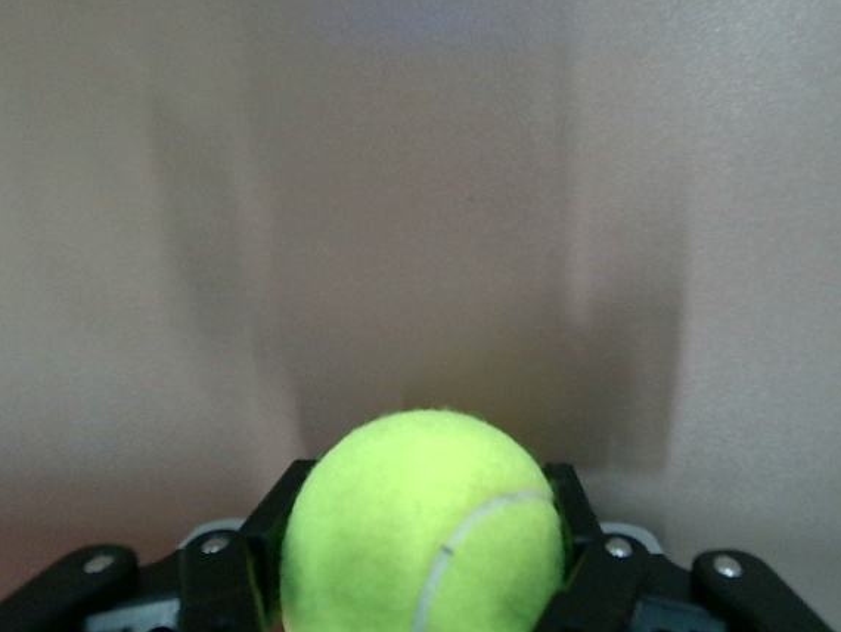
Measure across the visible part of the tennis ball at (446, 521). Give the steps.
True size ≈ 5.9 cm
Opposite edges: (288, 521), (559, 521)
Size in the image = 559 - 288 = 271 px
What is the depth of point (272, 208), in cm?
15.4
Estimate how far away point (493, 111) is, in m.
0.139
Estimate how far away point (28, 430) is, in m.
0.183
